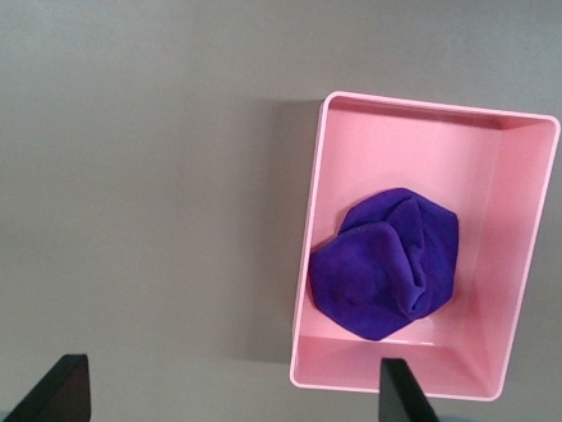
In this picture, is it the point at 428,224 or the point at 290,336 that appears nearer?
the point at 428,224

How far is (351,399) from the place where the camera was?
0.67 m

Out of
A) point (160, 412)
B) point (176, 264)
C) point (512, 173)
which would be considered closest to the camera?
point (512, 173)

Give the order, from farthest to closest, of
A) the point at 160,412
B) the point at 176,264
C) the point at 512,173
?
the point at 160,412 > the point at 176,264 > the point at 512,173

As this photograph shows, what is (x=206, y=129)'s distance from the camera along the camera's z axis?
1.881ft

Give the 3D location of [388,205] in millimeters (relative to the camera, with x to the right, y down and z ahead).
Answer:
(128, -7, 592)

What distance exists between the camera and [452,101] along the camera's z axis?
1.901ft

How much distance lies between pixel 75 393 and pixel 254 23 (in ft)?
1.59

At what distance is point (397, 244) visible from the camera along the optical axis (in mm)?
576

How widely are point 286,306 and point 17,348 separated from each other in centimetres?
34.9

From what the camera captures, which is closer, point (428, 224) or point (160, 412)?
point (428, 224)

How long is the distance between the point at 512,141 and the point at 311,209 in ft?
0.83

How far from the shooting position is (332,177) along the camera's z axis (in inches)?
23.37

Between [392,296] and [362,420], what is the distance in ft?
0.64

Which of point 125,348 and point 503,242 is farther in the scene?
point 125,348

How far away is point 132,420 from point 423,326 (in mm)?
402

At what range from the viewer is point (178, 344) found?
0.64m

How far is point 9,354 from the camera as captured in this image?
24.86 inches

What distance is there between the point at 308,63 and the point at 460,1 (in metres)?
0.19

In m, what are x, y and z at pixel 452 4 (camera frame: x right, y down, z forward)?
(0.195, -0.235, 0.552)

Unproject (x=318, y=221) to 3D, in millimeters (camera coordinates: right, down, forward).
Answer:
(46, 13, 606)

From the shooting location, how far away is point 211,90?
56.3cm

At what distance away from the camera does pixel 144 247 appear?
60.4cm
